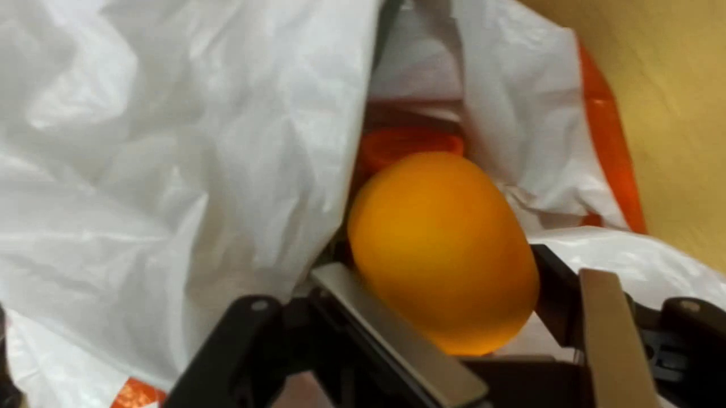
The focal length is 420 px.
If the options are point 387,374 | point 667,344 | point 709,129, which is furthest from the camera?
point 709,129

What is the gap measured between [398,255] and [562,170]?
0.341ft

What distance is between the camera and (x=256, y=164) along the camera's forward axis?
13.0 centimetres

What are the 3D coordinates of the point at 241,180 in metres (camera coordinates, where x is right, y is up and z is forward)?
(-0.039, 0.008, 0.130)

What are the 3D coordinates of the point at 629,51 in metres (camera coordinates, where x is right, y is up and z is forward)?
(0.136, 0.079, 0.214)

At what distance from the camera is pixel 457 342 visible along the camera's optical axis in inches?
4.98

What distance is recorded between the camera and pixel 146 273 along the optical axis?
12.8 centimetres

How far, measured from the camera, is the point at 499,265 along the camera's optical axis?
0.416 feet

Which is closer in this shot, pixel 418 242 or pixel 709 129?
pixel 418 242

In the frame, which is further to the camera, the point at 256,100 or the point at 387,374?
the point at 256,100

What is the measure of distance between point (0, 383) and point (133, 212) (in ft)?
0.739

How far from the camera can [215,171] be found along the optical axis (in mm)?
130

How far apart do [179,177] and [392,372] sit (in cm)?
8.8

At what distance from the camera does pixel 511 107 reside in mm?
179

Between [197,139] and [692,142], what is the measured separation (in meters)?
0.262

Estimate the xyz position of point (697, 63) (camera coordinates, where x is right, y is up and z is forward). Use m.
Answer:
(0.175, 0.075, 0.219)

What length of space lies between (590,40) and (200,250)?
0.208 metres

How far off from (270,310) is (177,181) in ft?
0.170

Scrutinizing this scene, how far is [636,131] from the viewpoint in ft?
0.759

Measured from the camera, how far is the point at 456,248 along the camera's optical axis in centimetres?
12.4

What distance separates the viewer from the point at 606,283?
0.410ft

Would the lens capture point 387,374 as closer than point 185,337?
Yes

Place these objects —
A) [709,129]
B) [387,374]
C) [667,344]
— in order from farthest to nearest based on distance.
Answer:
[709,129] → [667,344] → [387,374]
